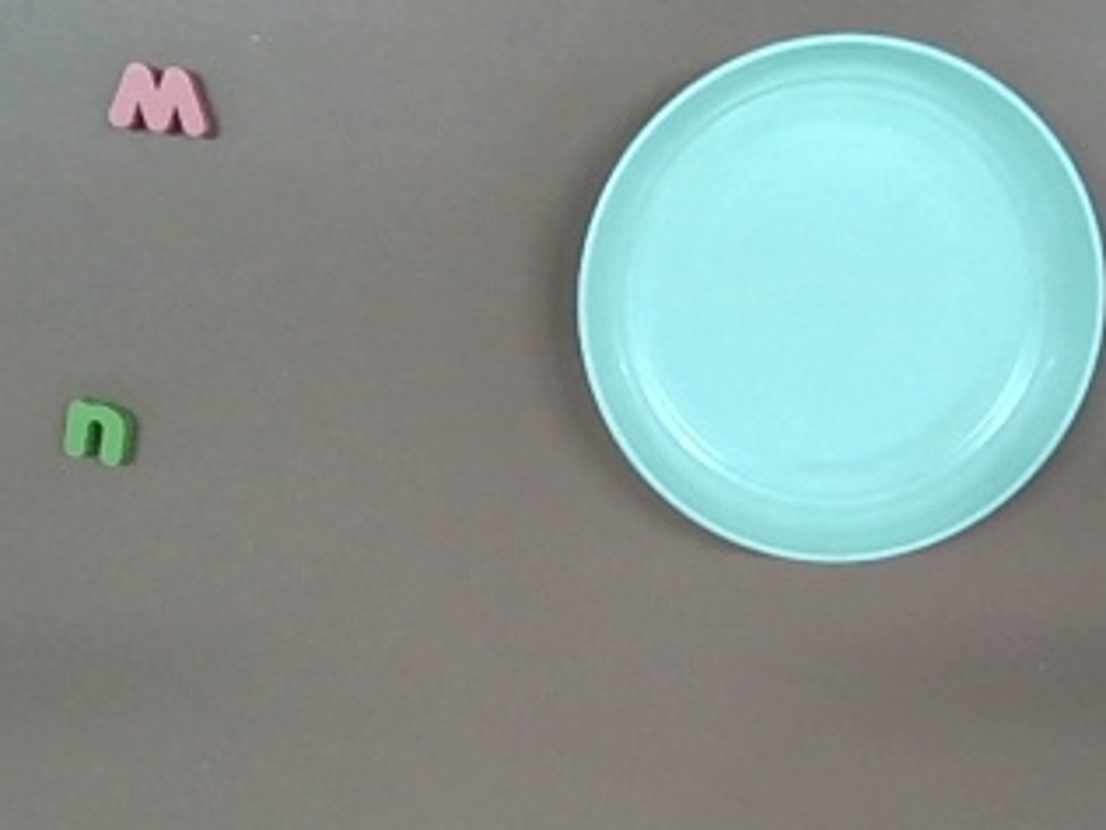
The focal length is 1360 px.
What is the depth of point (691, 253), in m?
0.522
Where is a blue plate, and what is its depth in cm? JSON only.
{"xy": [841, 267], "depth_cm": 52.5}
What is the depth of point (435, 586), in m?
0.563
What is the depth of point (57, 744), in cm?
58.2
